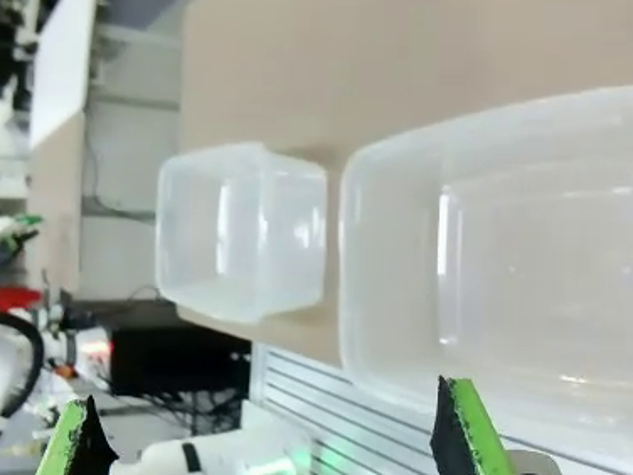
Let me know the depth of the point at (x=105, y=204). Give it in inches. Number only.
107.8

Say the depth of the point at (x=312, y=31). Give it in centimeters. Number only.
76.1

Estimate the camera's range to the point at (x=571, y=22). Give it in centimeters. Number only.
45.0

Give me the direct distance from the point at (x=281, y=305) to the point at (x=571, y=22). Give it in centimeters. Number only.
49.4

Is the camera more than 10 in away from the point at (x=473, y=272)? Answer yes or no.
Yes

